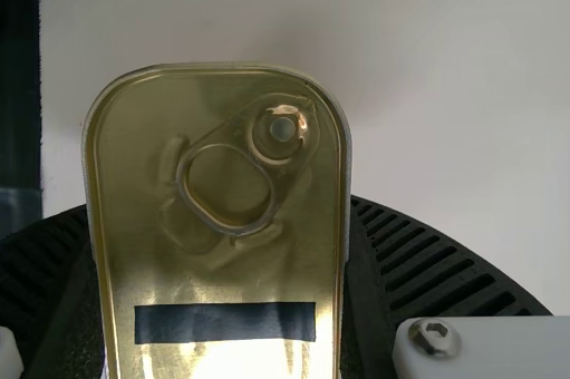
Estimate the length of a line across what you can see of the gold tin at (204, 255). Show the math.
Physical size ≈ 5.2 cm
Edges: (95, 255), (346, 255)
Size in pixels = 346 − 95 = 251 px
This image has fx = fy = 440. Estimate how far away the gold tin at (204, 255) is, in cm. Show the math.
Depth = focal length × physical size ÷ size in pixels = 440 × 5.2 ÷ 251 = 9.1 cm
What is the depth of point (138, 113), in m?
0.085
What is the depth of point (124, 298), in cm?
9.1
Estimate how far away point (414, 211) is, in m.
0.182
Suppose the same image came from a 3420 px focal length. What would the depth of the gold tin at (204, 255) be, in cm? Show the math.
Depth = focal length × physical size ÷ size in pixels = 3420 × 5.2 ÷ 251 = 70.9 cm
